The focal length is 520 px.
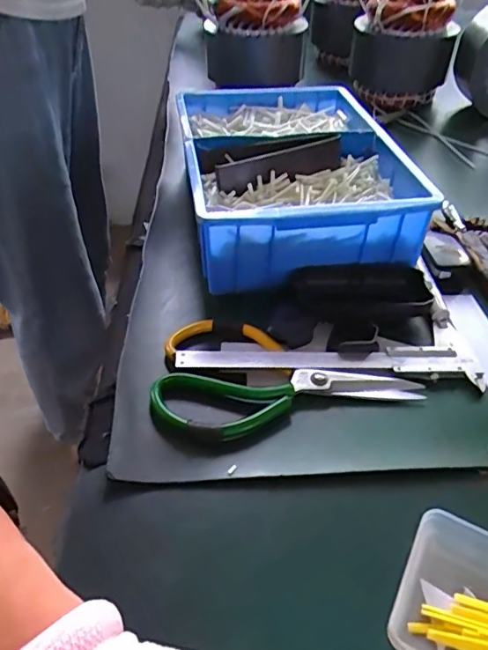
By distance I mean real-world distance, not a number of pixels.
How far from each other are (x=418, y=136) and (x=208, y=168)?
0.43 m

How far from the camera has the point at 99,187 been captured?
104.8cm

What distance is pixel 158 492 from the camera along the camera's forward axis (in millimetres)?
320

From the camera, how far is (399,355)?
1.310 feet

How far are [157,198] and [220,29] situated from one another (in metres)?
0.37

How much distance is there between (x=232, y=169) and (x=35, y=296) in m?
0.51

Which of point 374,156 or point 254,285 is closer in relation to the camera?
point 254,285

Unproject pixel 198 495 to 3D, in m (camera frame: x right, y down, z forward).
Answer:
(-0.028, 0.105, 0.320)

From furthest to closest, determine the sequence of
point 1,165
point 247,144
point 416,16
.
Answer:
point 416,16, point 1,165, point 247,144

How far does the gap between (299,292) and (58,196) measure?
0.46 meters

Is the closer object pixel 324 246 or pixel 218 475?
pixel 218 475

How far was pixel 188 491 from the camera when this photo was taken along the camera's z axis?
1.054ft

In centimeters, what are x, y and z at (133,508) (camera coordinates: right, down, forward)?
(-6.7, 11.2, 31.5)

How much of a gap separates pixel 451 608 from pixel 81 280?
2.389 ft

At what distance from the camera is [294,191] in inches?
18.91

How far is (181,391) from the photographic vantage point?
1.226 feet

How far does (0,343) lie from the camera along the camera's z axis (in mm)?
1462

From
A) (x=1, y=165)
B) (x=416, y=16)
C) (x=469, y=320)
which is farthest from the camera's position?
(x=416, y=16)

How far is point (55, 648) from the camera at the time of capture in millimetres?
139

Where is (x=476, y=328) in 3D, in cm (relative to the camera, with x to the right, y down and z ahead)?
(19.5, 0.3, 43.5)

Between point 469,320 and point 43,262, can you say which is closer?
point 469,320

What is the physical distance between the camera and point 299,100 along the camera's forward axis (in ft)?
2.08

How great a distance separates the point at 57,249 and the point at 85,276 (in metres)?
0.09
